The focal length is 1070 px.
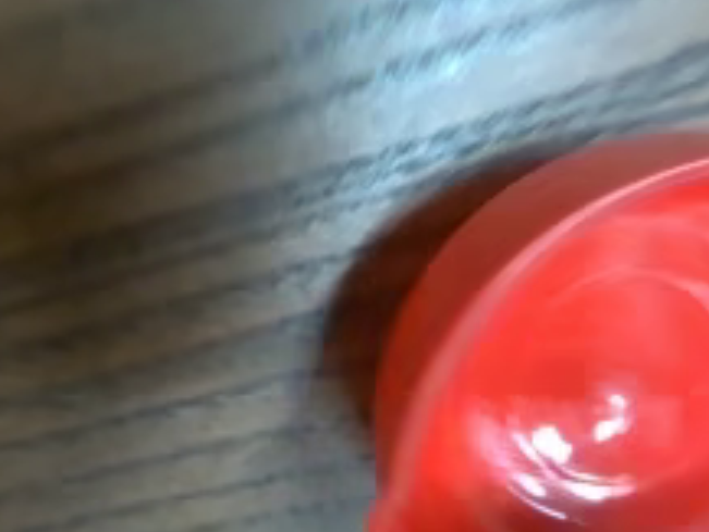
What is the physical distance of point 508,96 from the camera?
123 millimetres

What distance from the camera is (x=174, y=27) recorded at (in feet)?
0.385

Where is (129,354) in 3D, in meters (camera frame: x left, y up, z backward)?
(0.026, -0.010, -0.122)

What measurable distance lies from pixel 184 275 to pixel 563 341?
44mm

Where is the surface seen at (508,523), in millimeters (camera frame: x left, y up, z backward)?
(-18, -30, -126)

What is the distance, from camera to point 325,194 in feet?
0.401

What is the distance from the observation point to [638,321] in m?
0.124

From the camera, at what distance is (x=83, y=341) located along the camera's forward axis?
0.121m

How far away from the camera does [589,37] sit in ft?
0.404

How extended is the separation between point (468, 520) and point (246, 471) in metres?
0.027

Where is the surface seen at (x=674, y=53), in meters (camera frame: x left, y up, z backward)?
(-0.036, 0.024, -0.125)

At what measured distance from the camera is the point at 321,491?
128 millimetres

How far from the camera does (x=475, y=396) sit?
4.79 inches

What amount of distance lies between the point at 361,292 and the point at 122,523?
0.040 metres

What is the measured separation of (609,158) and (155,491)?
0.213 ft

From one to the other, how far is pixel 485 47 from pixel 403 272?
2.7 cm

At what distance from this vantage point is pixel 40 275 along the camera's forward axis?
120 mm

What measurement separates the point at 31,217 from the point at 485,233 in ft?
0.168
